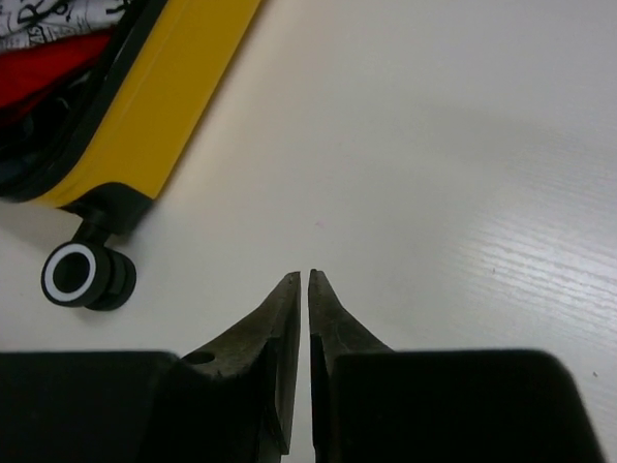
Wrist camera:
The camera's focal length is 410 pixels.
[request] Range to the luggage at <167, 91>? Write numbers in words.
[reply] Thirty-three centimetres
[request] What is the depth value of the spot at pixel <480, 154>? Write numbers in words.
[reply] Twenty-nine centimetres
[request] Tell me if the spot at pixel <367, 157> is farther away than the spot at pixel <556, 317>. Write 1 for yes and 0 for no.
[reply] 1
[request] How far does the camera sit from the spot at pixel <612, 13>? Write numbers in words.
[reply] Twenty-nine centimetres
[request] how far between the luggage at <167, 91> and the spot at pixel <522, 0>
Write numbers in words.
[reply] Twenty-nine centimetres
[request] What is the distance between the camera and the spot at pixel <522, 0>? Write numbers in words.
[reply] Thirty-two centimetres
[request] What's the camera's distance to the spot at pixel <392, 27>? Write numbers in words.
[reply] Thirty-five centimetres
[request] How far is the spot at pixel <165, 214> from me, looking through this camera? Write numbers in words.
[reply] Thirty-eight centimetres
